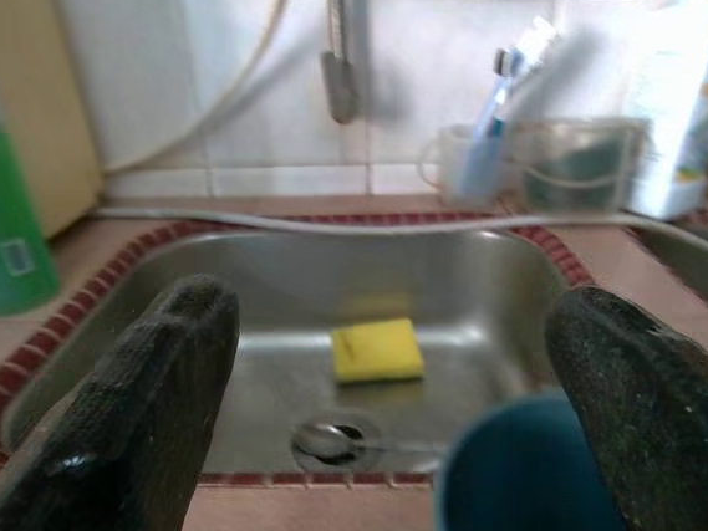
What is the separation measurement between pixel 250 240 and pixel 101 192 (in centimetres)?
21.3

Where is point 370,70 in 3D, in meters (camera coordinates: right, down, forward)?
(0.018, -0.211, 0.539)

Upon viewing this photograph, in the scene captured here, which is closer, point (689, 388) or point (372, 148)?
point (689, 388)

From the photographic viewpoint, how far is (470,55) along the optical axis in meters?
0.53

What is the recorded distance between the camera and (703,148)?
477 mm

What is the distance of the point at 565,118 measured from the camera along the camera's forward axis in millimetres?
556

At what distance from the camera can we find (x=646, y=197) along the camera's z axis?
1.635 feet

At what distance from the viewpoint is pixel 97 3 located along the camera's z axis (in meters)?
0.52

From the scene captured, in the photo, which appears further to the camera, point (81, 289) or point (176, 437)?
point (81, 289)

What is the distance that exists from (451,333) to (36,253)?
1.347ft

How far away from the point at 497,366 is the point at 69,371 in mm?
402

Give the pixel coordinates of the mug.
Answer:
(540,503)

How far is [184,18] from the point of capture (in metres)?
0.52

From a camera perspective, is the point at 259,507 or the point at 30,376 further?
the point at 30,376

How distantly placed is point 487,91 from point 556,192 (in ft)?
0.49

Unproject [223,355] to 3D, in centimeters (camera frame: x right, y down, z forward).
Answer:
(-2.4, 1.7, 9.2)

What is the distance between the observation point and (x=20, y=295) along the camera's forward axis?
374 millimetres

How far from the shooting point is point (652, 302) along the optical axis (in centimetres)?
36.7
